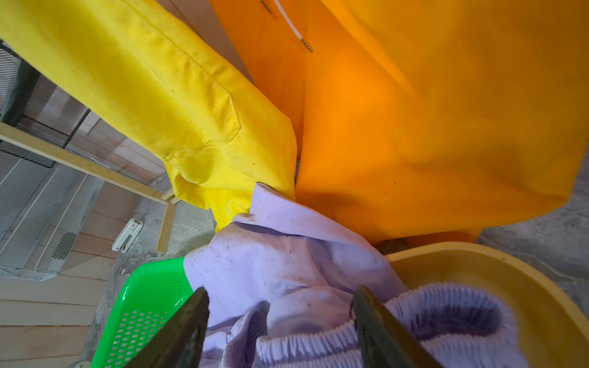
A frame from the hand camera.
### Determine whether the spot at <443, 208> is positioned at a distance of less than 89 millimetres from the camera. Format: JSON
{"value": false}

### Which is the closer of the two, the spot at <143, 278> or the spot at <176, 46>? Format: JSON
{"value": "spot at <176, 46>"}

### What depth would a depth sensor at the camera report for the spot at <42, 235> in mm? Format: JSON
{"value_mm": 546}

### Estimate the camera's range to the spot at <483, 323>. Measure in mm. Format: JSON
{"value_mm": 122}

